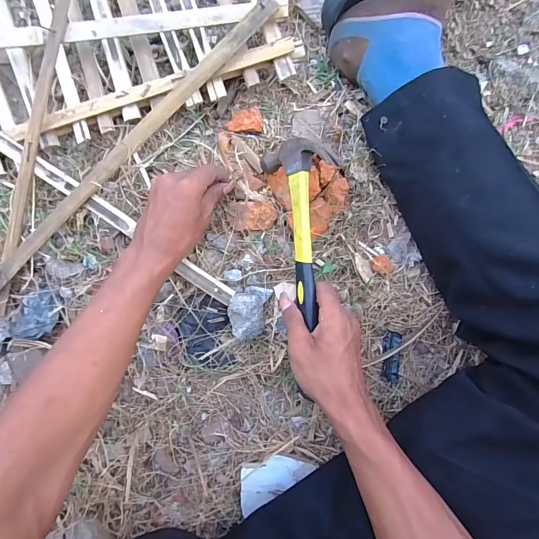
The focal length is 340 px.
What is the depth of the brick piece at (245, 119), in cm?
42.8
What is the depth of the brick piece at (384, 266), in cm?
40.6
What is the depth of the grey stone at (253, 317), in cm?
41.4
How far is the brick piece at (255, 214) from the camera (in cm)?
42.2
